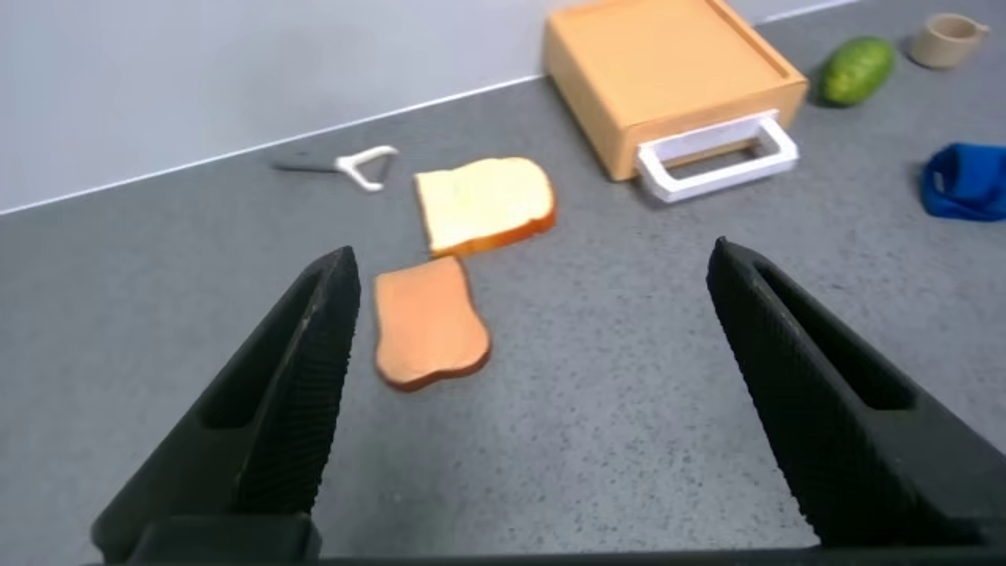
The depth of the handle at (671, 189) is forty-seven centimetres.
The real-world length of the handle at (671, 189) comes to approximately fifteen centimetres.
